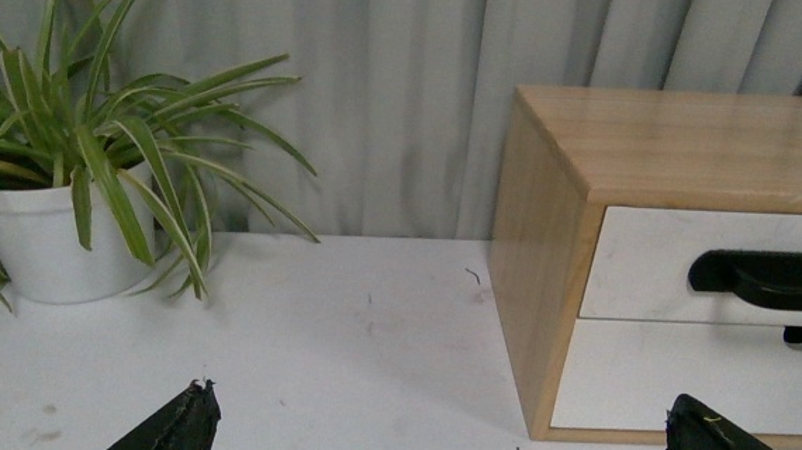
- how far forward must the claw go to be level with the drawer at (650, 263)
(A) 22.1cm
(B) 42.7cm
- A
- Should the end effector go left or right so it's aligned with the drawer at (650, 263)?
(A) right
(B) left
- A
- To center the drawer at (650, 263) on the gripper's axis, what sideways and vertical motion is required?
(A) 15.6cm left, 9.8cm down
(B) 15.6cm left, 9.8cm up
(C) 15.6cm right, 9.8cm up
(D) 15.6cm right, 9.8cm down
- D
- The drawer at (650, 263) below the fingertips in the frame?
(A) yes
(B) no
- B
